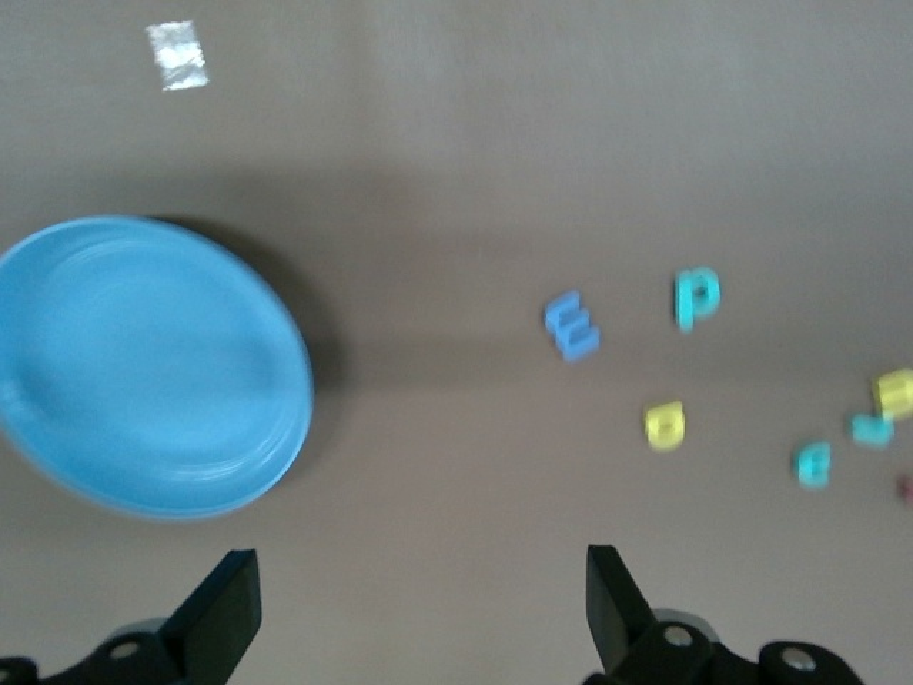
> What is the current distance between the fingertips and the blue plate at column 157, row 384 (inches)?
10.5 inches
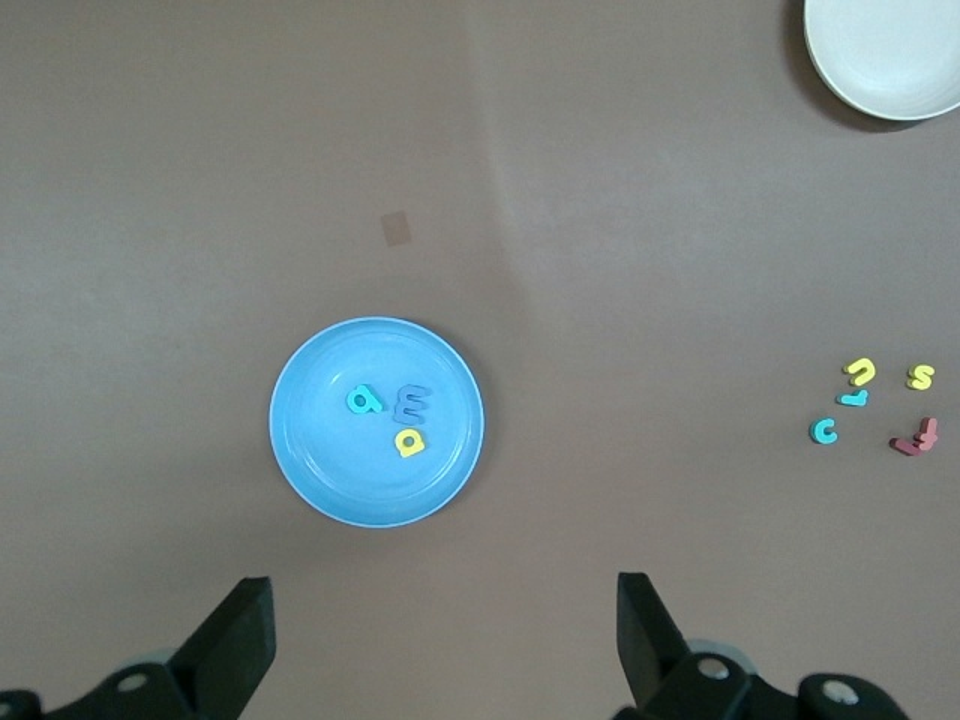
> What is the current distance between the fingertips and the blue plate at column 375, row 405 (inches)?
15.8 inches
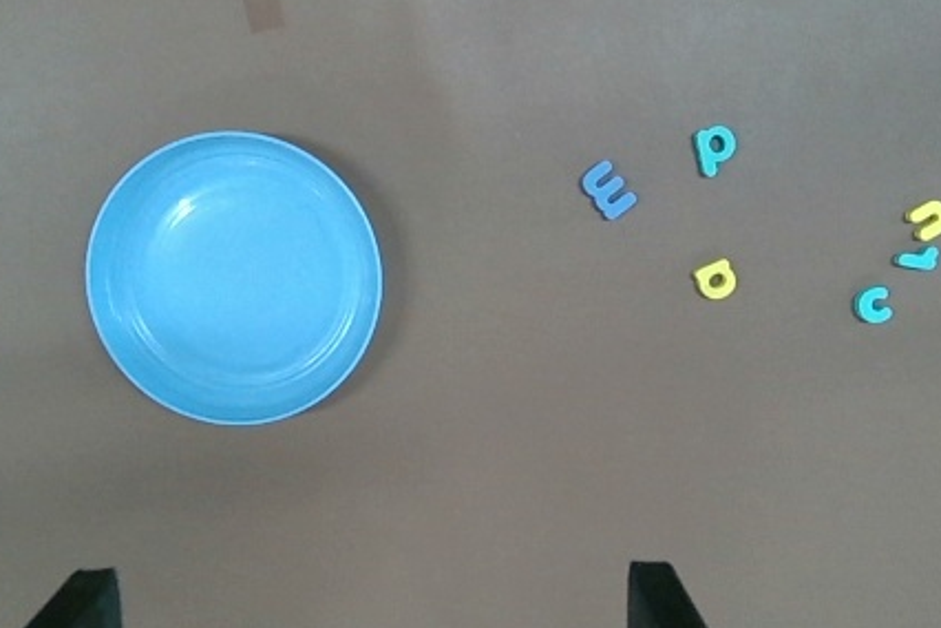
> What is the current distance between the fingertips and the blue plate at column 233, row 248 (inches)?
17.6 inches
